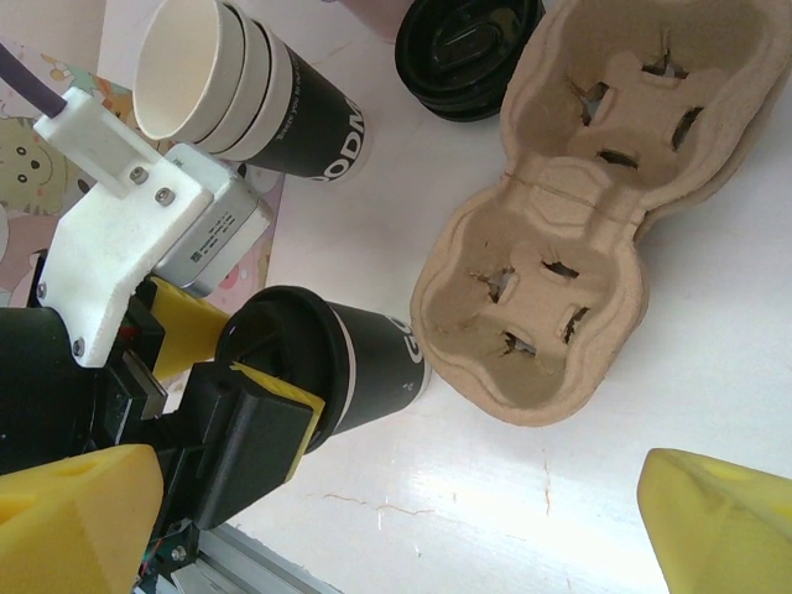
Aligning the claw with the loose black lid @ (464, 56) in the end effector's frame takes 4.0 centimetres right and 7.1 centimetres up.
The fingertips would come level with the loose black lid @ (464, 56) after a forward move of 26.3 centimetres.
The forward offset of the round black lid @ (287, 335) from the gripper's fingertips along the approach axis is 12.4 centimetres.
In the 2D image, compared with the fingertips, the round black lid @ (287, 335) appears higher.
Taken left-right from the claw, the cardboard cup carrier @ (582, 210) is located 8.1 centimetres right.
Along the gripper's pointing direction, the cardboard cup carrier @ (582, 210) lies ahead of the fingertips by 14.3 centimetres.
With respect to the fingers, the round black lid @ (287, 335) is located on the left.
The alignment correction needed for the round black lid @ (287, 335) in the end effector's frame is 5.2 centimetres left and 4.5 centimetres down.
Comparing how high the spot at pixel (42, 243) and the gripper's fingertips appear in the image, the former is higher.
